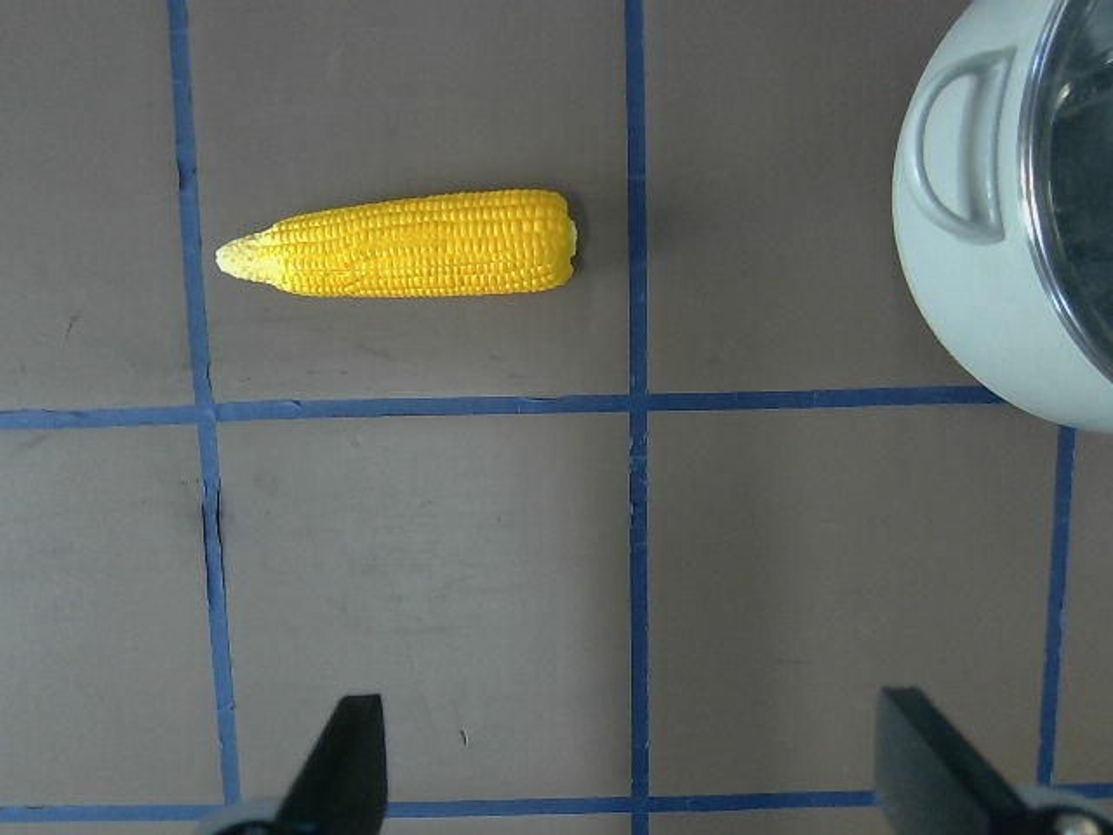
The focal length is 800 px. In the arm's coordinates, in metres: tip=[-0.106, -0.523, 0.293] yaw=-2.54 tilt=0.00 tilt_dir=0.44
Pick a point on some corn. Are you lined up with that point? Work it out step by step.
Corn: pixel (473, 242)
Going straight down, the gripper lands at: (586, 468)
Gap right in the image ≈ -0.055 m
Gap up in the image ≈ 0.119 m
Image right, in the arm's axes = (cos(yaw), sin(yaw)) = (cos(-2.54), sin(-2.54)) = (-0.824, -0.566)
Image up, in the arm's axes = (-sin(yaw), cos(yaw)) = (0.566, -0.824)
Move = gap right × image right + gap up × image up = -0.055 × (-0.824, -0.566) + 0.119 × (0.566, -0.824) = (0.113, -0.067) m
New position = tip + move = (-0.106, -0.523) + (0.113, -0.067) = (0.007, -0.590) m
Distance to move = √(0.113² + (-0.067)²) = 0.131 m
Lined up (within 0.02 m)? 0.131 ≥ 0.02, so no
